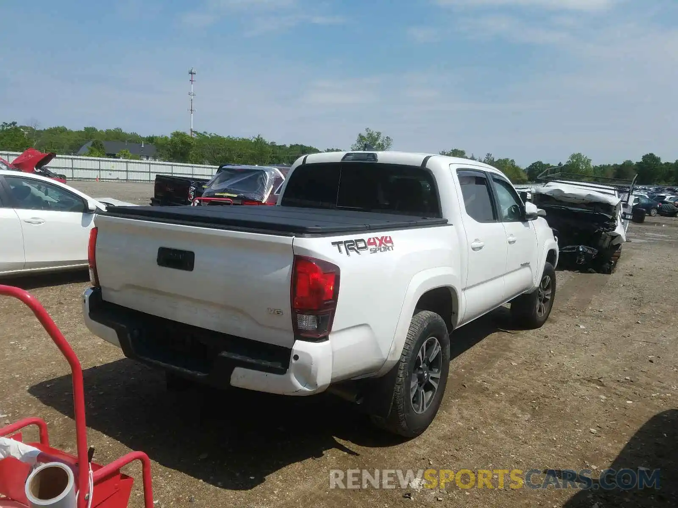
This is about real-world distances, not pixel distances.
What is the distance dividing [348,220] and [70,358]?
1960 mm

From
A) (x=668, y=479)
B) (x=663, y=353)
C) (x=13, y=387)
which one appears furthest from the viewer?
(x=663, y=353)

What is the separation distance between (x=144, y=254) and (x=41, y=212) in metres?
4.63

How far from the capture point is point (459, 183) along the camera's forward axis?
4.50 m

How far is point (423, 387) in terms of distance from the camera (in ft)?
12.7

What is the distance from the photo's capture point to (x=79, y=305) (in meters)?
6.60

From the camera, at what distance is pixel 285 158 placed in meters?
59.3

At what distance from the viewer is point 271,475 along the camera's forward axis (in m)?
3.27

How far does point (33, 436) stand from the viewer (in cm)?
357

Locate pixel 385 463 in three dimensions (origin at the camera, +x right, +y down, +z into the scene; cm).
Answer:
(30, 134, 347)

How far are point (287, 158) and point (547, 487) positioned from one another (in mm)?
48955

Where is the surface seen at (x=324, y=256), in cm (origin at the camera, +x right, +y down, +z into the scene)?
(-7, 1, 282)

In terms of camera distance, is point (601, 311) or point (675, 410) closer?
point (675, 410)

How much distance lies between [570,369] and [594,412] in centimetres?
101

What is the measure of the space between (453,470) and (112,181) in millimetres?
45408

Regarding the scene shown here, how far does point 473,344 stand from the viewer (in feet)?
19.8

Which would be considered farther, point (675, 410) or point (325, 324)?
point (675, 410)

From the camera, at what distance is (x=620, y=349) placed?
6.13 m

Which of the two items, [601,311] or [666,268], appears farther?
[666,268]

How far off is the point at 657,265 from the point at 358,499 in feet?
41.9

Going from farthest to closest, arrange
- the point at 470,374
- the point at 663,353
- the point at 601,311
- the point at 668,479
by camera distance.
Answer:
1. the point at 601,311
2. the point at 663,353
3. the point at 470,374
4. the point at 668,479

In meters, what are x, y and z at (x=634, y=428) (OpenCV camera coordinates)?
(2.27, 1.34, 4.17)

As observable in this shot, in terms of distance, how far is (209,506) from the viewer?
2.93 meters
